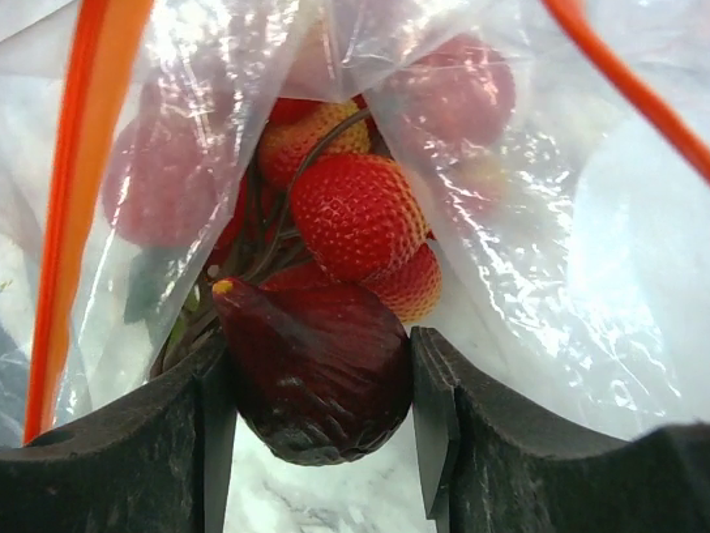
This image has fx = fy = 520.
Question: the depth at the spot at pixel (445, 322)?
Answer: It's about 8.0 in away.

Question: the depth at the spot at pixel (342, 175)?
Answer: It's about 6.3 in away.

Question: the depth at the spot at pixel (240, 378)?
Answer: It's about 4.7 in away.

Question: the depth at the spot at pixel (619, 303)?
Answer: It's about 7.1 in away.

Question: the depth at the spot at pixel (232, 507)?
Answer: It's about 9.4 in away.

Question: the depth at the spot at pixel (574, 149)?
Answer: It's about 7.3 in away.

